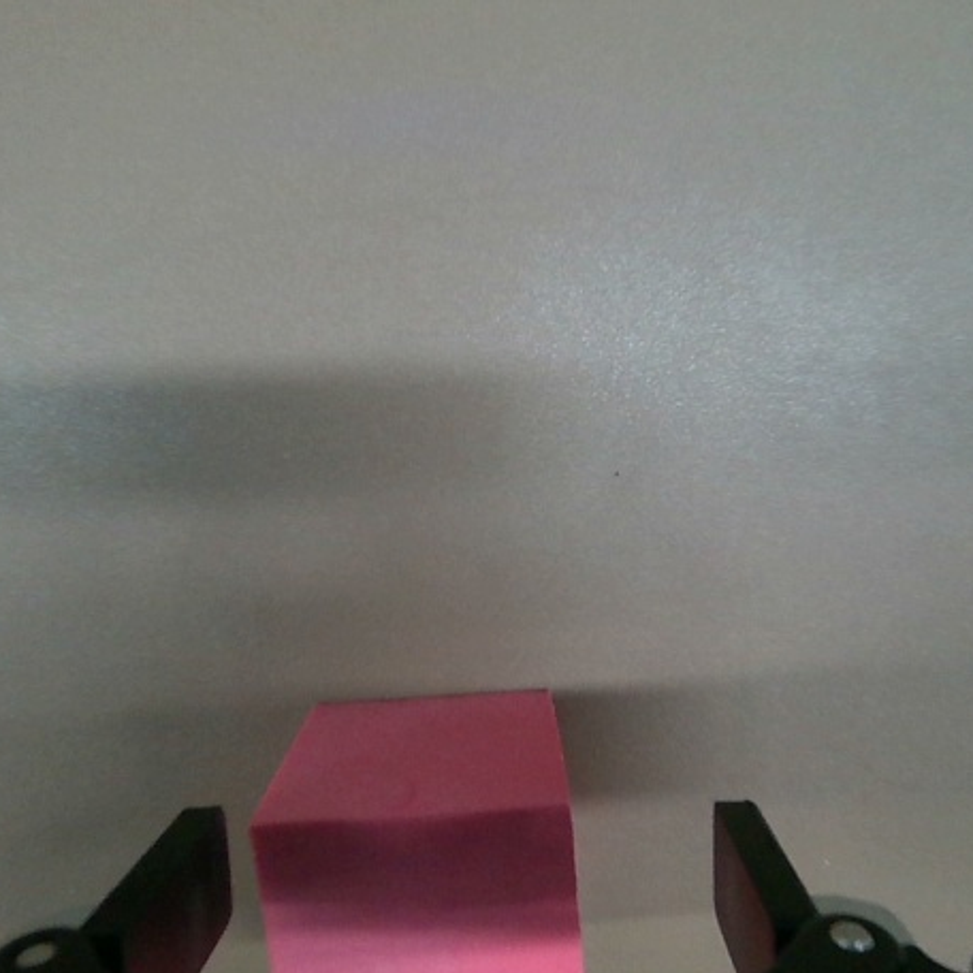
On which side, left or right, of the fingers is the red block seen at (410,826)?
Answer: left
